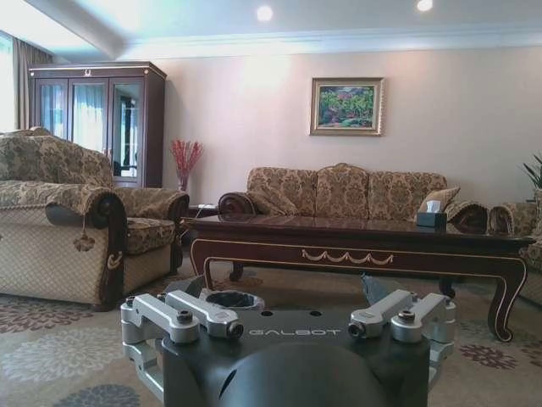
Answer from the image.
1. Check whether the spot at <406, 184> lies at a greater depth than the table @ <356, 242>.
yes
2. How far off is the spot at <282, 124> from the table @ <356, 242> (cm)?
My estimate is 246.6 cm.
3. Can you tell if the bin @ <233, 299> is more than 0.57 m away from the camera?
yes
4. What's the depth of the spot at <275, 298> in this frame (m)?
The depth is 2.129 m.
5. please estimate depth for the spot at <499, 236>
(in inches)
Estimated at 60.9 in.
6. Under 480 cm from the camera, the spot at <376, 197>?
yes
